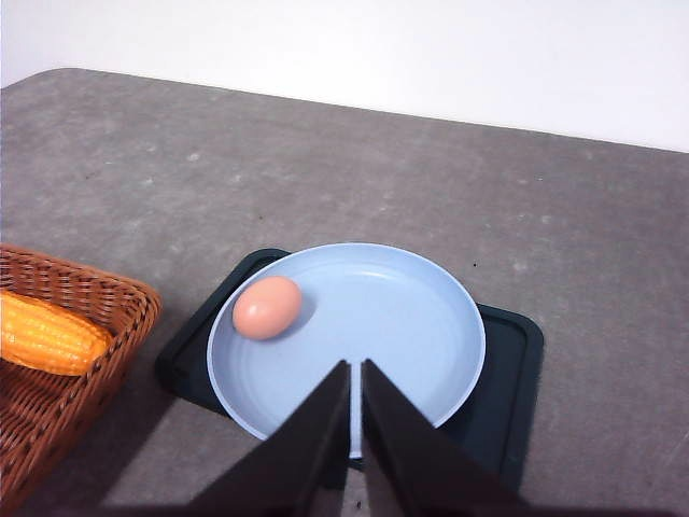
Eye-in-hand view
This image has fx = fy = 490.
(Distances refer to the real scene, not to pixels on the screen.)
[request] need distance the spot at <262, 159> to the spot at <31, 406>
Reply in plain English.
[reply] 36.9cm or so.
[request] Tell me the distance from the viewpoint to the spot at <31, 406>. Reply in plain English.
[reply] The spot at <31, 406> sits about 34.2cm away.
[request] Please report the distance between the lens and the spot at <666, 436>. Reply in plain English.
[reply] 32.3cm.
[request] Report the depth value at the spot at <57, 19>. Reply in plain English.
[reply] Depth: 81.7cm.
